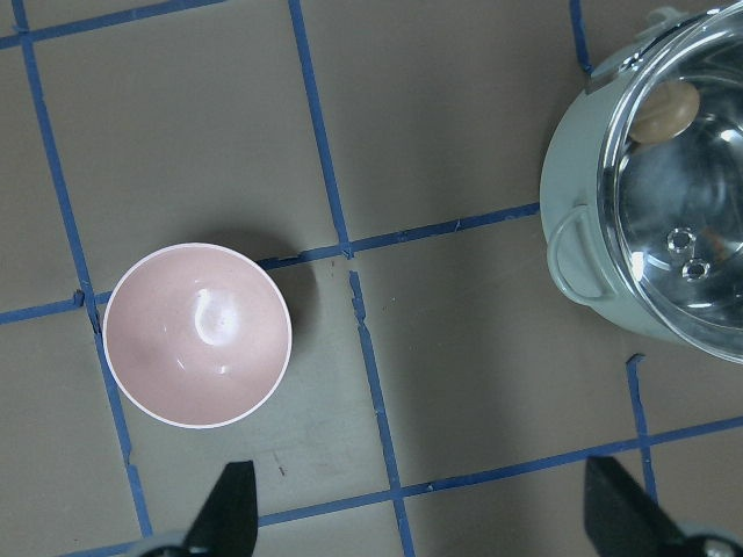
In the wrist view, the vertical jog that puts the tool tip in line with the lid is one hundred twenty-three millimetres up.
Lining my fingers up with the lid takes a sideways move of two hundred thirty-seven millimetres to the right.
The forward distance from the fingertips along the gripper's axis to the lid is three hundred three millimetres.
